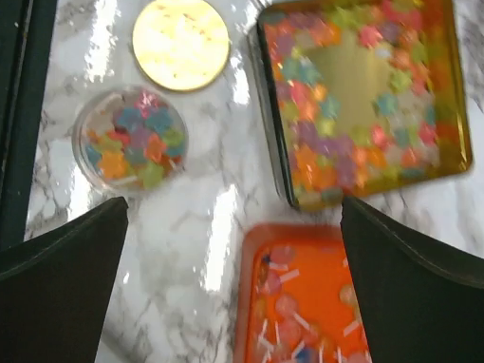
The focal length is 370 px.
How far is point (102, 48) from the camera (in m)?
0.321
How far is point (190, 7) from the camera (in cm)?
32.0
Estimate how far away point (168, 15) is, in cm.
31.9
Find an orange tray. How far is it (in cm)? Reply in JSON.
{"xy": [299, 321], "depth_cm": 36.2}
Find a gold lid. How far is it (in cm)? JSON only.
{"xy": [179, 36], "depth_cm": 32.1}
